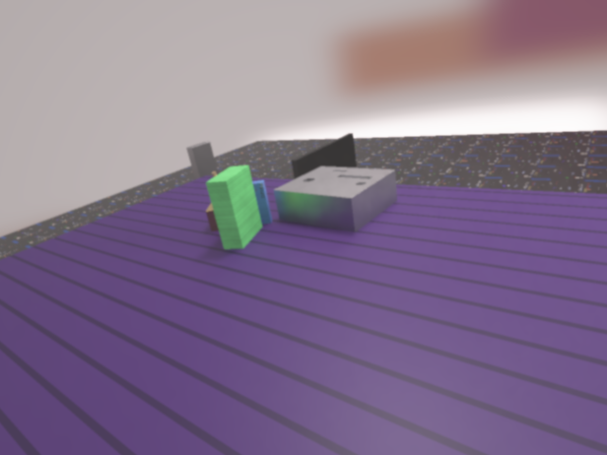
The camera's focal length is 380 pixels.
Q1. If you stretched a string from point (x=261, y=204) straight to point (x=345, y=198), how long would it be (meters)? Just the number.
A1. 0.19

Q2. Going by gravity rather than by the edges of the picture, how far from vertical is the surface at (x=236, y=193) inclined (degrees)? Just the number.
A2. 0

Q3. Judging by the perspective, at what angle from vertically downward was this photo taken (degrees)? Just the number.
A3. 67

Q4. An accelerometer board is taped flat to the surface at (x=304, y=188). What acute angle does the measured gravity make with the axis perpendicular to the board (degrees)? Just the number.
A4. 2

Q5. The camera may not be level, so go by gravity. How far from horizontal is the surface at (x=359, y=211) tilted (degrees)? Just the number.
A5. 90

